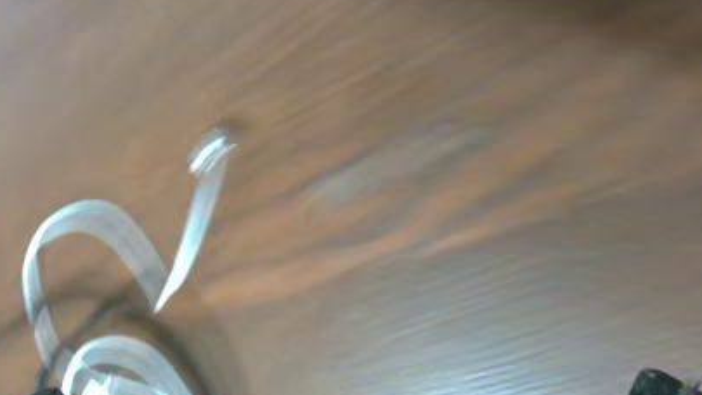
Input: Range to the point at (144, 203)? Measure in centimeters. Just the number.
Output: 31.9
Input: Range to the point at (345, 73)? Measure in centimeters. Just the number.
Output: 27.1
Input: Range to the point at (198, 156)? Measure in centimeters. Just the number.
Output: 30.4
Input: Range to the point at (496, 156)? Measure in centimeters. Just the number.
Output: 24.2
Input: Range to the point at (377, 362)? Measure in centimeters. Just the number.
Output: 26.0
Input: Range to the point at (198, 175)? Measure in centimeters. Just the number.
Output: 30.4
